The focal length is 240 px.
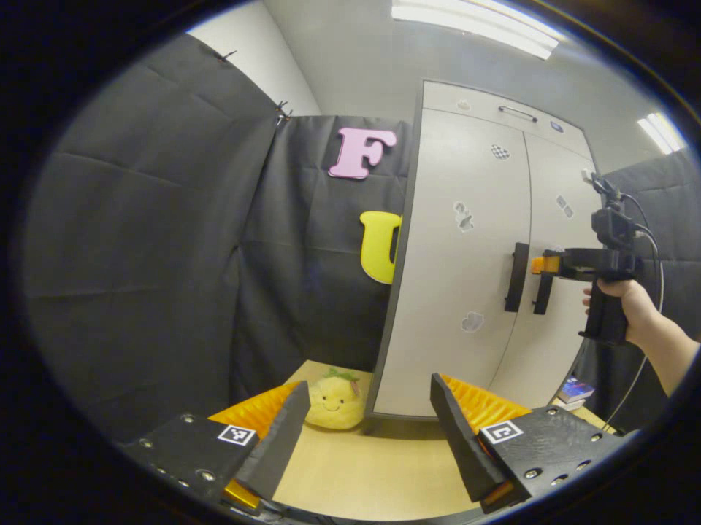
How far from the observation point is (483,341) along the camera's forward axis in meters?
0.421

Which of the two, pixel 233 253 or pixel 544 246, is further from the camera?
pixel 233 253

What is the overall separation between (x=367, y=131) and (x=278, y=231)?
70.7cm

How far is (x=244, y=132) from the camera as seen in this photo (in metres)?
0.873

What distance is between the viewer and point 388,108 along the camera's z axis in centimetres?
179.2

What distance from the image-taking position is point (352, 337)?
38.77 inches

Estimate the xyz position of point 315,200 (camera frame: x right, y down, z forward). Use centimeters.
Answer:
(-16.4, -31.9, 102.3)

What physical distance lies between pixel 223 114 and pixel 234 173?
1.110 ft

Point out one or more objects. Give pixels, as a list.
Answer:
- table (369, 474)

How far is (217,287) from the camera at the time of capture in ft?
2.850

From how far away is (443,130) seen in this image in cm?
42.6

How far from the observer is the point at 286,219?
1.021 metres

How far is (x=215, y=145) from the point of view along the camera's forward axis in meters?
0.741

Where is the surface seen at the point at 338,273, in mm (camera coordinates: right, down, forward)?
(-52, 55, 991)

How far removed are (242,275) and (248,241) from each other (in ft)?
0.606

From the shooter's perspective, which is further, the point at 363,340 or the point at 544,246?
the point at 363,340

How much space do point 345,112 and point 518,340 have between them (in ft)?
8.690

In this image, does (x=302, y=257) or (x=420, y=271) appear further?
(x=302, y=257)
